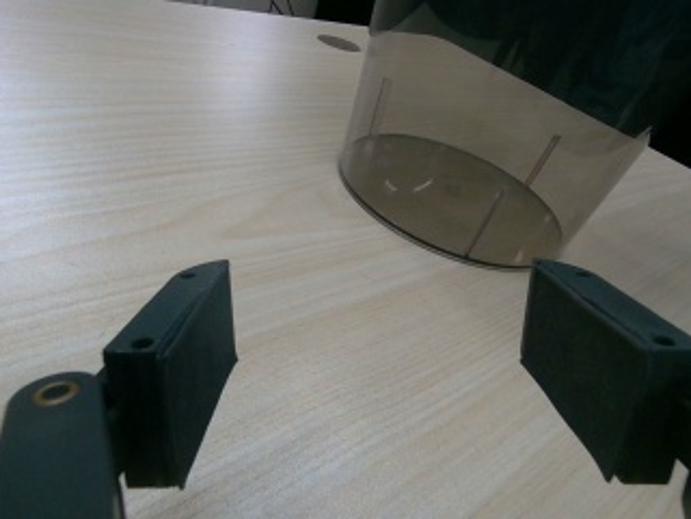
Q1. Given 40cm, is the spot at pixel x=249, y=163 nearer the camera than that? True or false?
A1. true

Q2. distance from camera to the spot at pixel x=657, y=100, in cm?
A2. Approximately 18.5cm.

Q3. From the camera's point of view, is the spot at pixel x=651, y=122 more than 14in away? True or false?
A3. false

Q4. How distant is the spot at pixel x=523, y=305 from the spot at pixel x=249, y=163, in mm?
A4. Just about 156mm.

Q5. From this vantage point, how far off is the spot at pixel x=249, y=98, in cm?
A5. It's roughly 31.9cm from the lens.

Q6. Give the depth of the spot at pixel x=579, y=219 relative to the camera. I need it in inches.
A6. The depth is 9.2in.

